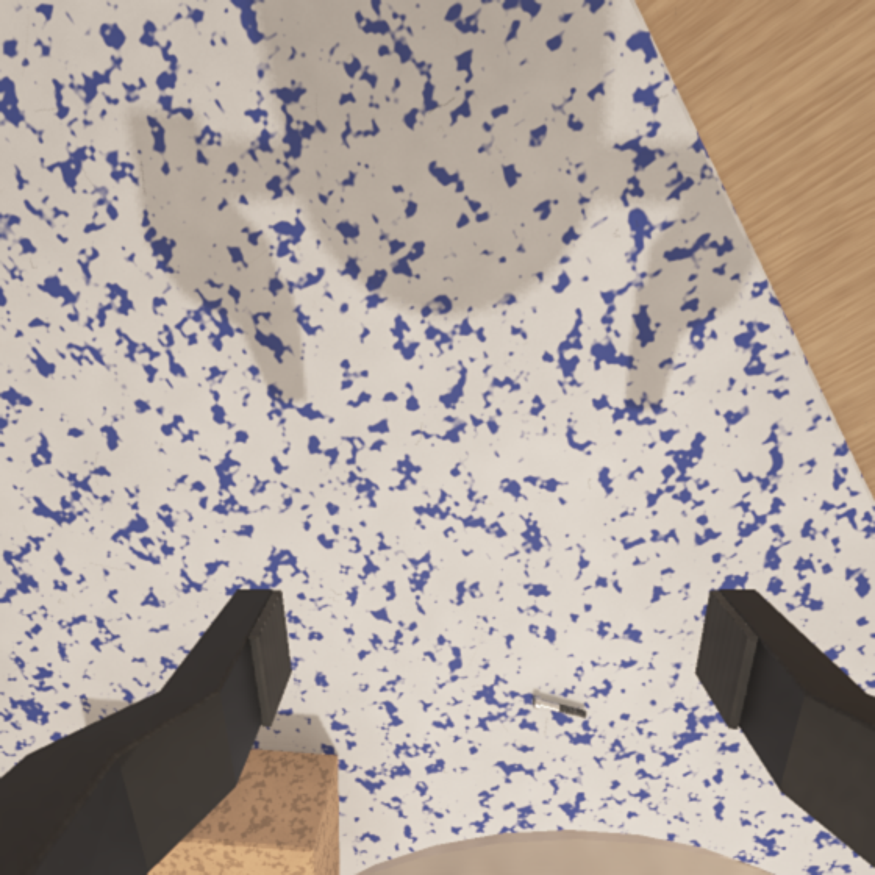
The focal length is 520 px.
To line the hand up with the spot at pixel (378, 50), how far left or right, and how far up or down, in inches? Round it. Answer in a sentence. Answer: Adjust 1 in to the left and 5 in up.
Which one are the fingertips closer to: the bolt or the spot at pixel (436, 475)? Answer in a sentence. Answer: It's the spot at pixel (436, 475).
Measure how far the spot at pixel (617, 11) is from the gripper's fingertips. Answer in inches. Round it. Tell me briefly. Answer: Around 6 in to the spot at pixel (617, 11).
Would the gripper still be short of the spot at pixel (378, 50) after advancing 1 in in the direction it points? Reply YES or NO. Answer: YES.
